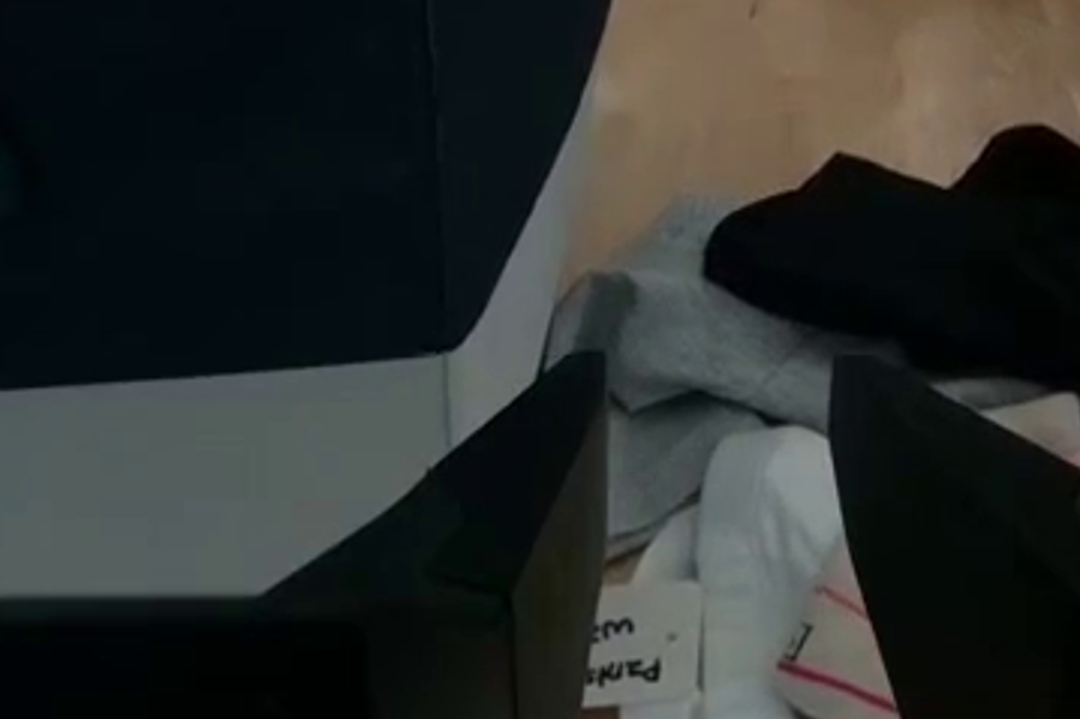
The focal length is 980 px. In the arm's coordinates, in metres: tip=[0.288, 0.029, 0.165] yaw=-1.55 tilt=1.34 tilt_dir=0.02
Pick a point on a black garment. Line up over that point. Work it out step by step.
Black garment: pixel (1072, 281)
Spot straight below the gripper: below the image
Gap right in the image: about 0.135 m
Gap up in the image: about 0.182 m
Image right, in the arm's axes = (cos(yaw), sin(yaw)) = (cos(-1.55), sin(-1.55)) = (0.021, -1.000)
Image up, in the arm's axes = (-sin(yaw), cos(yaw)) = (1.000, 0.021)
Move = gap right * image right + gap up * image up = 0.135 * (0.021, -1.000) + 0.182 * (1.000, 0.021) = (0.185, -0.131) m
Target = tip + move = (0.288, 0.029) + (0.185, -0.131) = (0.473, -0.102) m
Distance to move = sqrt(0.185^2 + (-0.131)^2) = 0.227 m
Lined up before moving (within 0.02 m)? 0.227 >= 0.02, so no
